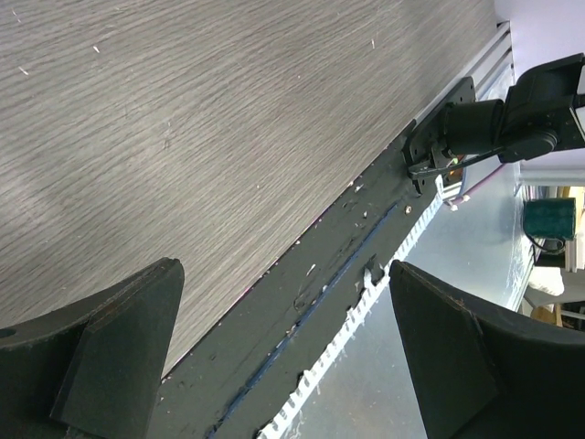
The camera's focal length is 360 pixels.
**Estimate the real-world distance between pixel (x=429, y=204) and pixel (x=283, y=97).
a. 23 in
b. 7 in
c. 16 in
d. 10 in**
d

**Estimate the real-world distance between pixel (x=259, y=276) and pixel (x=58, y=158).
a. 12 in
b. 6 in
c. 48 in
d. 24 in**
b

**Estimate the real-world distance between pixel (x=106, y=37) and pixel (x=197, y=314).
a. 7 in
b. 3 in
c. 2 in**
a

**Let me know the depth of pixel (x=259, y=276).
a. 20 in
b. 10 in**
b

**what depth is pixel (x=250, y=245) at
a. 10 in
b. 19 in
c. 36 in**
a

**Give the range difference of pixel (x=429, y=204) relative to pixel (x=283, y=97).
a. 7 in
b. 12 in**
a

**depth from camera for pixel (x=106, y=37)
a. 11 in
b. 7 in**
b

